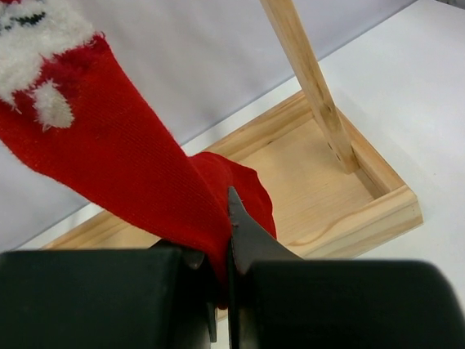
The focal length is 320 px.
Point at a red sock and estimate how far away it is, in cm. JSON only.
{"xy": [38, 77], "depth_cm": 6.3}
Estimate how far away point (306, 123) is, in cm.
49.0
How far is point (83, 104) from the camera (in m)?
0.070
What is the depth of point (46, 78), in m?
0.064
